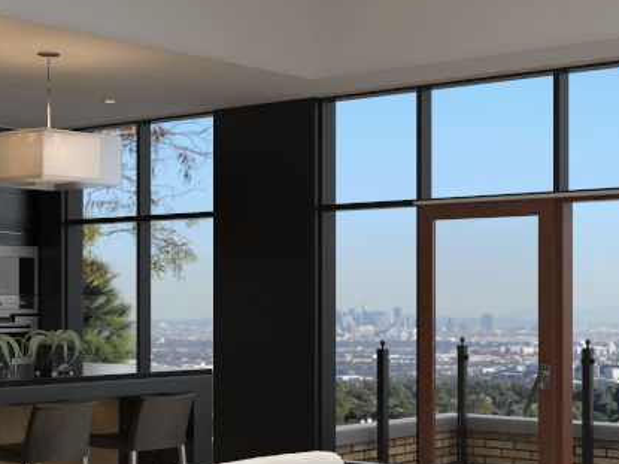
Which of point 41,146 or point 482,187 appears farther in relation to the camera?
point 482,187

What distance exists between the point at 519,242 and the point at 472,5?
1.36 metres

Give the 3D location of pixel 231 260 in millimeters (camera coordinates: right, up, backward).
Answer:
(-524, -193, -8865)

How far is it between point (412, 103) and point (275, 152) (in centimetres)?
105

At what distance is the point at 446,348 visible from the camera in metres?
7.80

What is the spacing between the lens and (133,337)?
9.58 metres

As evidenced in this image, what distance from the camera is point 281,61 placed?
7.60 m

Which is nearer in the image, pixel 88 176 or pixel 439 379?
pixel 88 176

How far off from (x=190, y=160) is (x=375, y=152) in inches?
63.0

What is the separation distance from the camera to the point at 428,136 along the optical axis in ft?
26.4

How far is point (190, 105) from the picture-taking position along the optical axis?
28.9 feet

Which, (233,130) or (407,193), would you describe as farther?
(233,130)

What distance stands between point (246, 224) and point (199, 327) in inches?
34.7

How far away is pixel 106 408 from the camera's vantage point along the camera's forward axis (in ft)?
23.6

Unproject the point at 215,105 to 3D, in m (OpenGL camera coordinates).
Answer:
(-0.63, 0.84, -8.83)

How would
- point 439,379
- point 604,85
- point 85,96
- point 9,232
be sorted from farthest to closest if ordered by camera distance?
point 9,232
point 85,96
point 439,379
point 604,85

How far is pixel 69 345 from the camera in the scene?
6569 mm

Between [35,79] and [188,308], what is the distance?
2.17m

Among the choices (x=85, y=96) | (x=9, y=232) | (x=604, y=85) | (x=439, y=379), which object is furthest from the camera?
(x=9, y=232)

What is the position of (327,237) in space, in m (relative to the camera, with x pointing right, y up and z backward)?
(0.11, -0.04, -8.49)

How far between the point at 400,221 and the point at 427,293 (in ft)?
1.71

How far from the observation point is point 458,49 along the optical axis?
7209mm

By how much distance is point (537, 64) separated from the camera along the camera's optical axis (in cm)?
736
